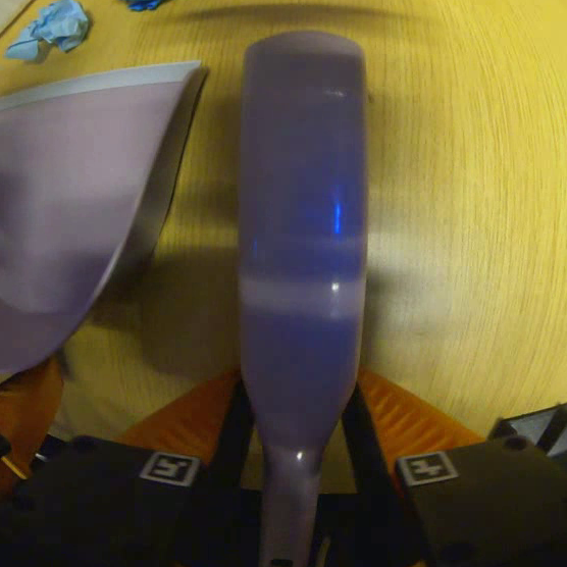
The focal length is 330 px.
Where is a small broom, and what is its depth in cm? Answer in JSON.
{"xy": [302, 211], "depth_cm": 9.0}
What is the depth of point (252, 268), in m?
0.096
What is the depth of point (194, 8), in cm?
14.0
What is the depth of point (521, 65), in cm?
12.6
